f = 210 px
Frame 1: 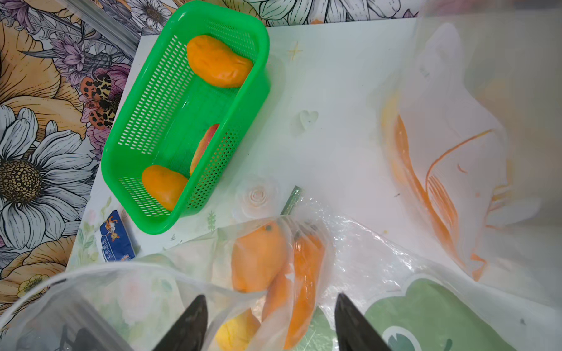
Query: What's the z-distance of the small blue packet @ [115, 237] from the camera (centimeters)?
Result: 45.9 cm
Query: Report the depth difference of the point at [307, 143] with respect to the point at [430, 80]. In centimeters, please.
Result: 20.1 cm
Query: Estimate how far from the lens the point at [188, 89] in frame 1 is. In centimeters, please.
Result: 48.6 cm
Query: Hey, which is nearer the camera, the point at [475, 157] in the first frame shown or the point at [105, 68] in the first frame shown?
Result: the point at [475, 157] in the first frame shown
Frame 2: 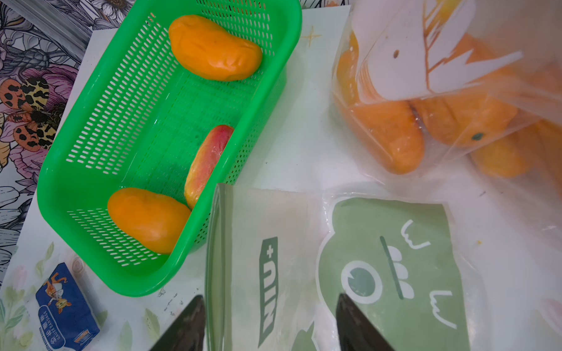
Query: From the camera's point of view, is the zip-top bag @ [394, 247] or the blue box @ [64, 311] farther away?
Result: the blue box
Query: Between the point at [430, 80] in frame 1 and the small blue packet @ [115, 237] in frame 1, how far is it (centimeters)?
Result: 61.0 cm
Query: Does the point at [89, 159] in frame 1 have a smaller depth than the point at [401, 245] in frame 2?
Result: no
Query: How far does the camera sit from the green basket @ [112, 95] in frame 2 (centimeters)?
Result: 30.2 cm
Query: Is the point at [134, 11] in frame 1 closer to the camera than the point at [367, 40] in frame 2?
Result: no
